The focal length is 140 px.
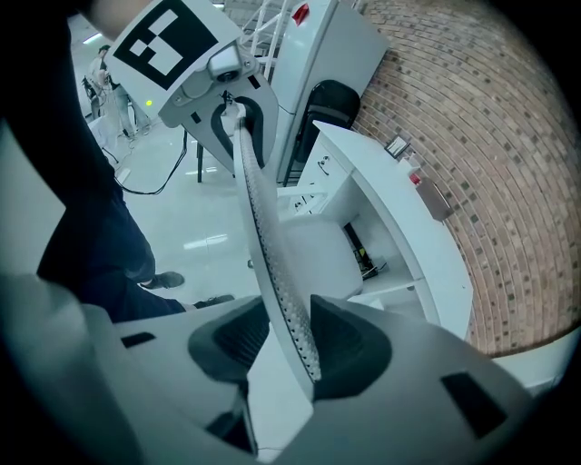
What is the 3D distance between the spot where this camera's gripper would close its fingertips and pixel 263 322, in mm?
26

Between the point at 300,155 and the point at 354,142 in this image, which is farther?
the point at 300,155

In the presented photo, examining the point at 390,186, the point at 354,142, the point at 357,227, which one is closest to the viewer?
the point at 390,186

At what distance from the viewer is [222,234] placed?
2.994ft

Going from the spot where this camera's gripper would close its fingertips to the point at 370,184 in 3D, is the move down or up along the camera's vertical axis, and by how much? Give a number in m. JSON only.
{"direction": "up", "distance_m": 0.212}

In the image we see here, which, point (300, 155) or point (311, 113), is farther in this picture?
point (300, 155)

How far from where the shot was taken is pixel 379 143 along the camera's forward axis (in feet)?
2.595

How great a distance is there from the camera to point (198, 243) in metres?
0.830

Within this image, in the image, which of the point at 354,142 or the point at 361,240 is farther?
the point at 361,240

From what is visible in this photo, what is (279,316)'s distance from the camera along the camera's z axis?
0.254ft

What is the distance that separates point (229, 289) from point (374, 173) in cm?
97.1

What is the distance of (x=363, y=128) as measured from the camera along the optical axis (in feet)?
2.851

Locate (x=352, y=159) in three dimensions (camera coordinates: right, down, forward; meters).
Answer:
(0.252, -0.286, 0.484)

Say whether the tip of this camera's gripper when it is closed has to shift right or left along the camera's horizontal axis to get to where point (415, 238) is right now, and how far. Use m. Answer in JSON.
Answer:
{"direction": "right", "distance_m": 0.415}

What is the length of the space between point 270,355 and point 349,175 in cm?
104.6

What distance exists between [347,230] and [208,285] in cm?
119.3

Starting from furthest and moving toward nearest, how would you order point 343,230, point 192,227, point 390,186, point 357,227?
1. point 343,230
2. point 357,227
3. point 192,227
4. point 390,186

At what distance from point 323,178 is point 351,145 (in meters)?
0.222

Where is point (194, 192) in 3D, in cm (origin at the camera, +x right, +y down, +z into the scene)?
(-80.9, -32.8, 100.4)

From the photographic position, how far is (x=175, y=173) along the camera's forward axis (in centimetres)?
103.5

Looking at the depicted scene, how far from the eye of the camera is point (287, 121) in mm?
789

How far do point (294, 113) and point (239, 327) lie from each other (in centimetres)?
107.1

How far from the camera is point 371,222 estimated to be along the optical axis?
3.030 feet

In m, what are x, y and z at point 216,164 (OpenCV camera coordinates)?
(-0.747, -0.671, 1.218)

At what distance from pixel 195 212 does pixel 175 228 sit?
0.620 feet

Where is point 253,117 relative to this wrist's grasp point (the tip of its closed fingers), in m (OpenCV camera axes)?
(-0.036, -0.187, 0.026)

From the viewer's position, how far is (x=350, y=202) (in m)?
0.832
